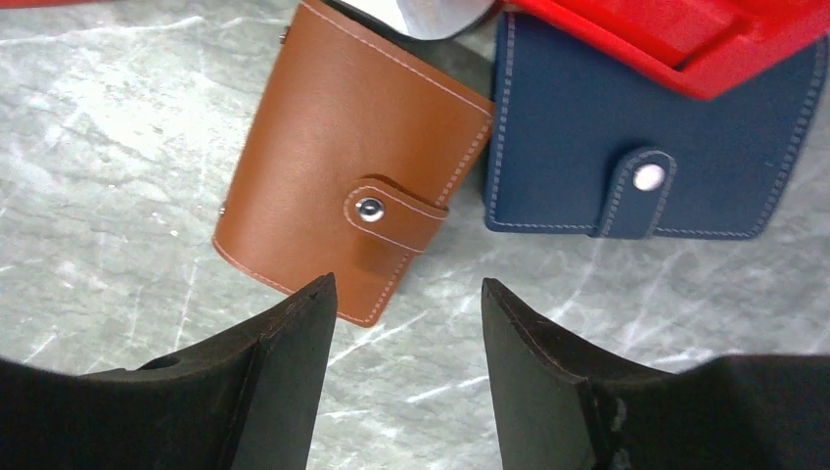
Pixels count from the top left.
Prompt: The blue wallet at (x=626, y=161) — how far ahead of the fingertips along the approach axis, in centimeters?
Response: 2.7

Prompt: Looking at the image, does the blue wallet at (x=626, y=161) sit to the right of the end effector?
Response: yes

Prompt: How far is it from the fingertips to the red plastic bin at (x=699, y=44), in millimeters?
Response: 114

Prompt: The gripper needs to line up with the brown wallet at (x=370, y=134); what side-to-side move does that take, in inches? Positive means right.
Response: -0.5

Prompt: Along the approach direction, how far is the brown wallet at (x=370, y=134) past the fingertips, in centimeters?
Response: 3.9

